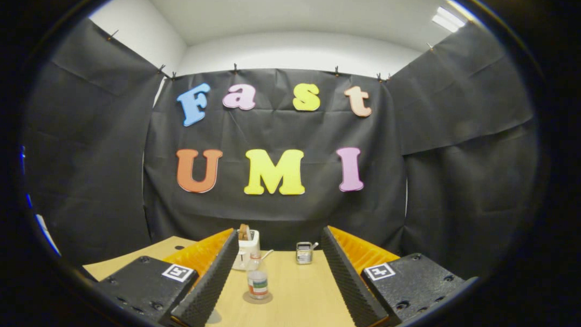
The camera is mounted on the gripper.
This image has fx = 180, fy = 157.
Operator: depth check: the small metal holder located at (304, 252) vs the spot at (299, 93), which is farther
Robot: spot at (299, 93)
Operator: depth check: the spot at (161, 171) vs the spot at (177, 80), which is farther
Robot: spot at (177, 80)
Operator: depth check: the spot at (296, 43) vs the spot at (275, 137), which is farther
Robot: spot at (296, 43)
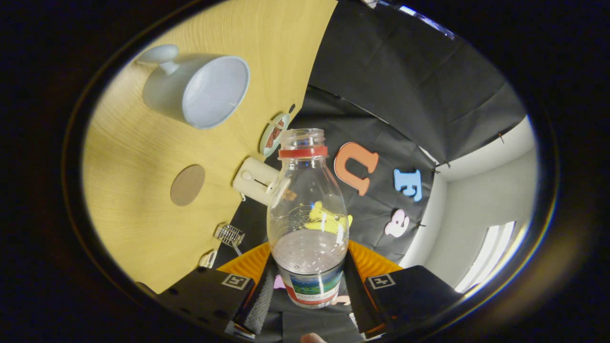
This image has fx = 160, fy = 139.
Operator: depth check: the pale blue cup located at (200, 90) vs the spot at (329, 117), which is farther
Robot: spot at (329, 117)
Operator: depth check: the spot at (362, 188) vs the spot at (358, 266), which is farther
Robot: spot at (362, 188)
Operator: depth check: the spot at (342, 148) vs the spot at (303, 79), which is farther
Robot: spot at (342, 148)
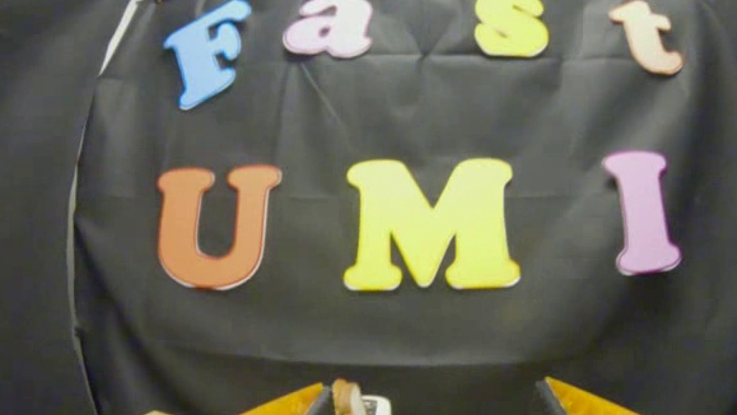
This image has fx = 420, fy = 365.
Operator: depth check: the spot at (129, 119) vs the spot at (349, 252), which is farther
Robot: spot at (129, 119)
